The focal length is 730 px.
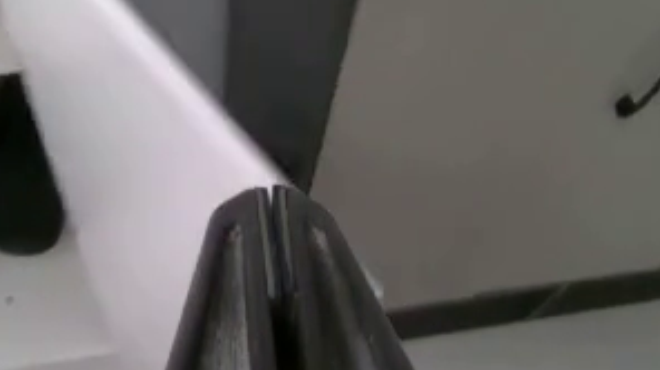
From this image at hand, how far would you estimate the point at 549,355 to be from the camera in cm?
115.4

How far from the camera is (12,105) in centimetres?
73.0

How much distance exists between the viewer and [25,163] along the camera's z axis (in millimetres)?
711

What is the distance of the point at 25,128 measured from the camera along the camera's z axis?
71.8 centimetres

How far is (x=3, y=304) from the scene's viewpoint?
88.1cm

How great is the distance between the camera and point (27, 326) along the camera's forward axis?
0.872 meters
